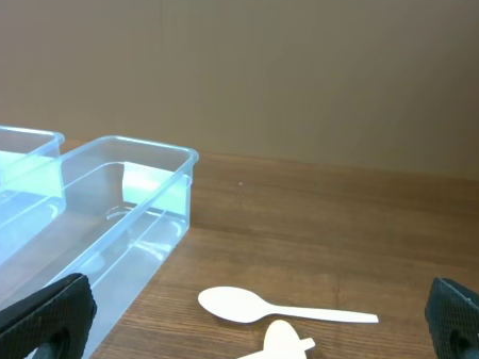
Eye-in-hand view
Viewing this image upside down (turned, not mirrored), which side of the white spoon at pixel (233, 304) is the translucent white handle at pixel (334, 315) on, left or right?
Answer:
left
Counting pixel columns from the left edge, does the translucent white handle at pixel (334, 315) sit in a higher-numbered column than the white spoon at pixel (233, 304)?
Answer:
yes
